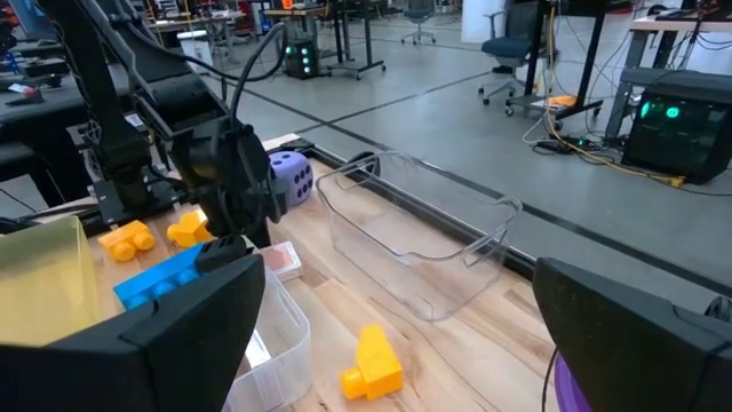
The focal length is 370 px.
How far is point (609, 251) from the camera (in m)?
1.820
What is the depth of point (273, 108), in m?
4.137
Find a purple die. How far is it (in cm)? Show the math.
Location: (291, 165)
Edges: (285, 151), (304, 200)
Apparent span = sqrt((304 - 285)^2 + (200 - 151)^2) = 53 px
Real span: about 10.0 cm
Depth = focal length * real span / apparent span = 370 * 10.0 / 53 = 69.8 cm
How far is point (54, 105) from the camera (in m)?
0.878
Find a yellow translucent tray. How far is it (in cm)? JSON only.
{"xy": [49, 298], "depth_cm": 52.1}
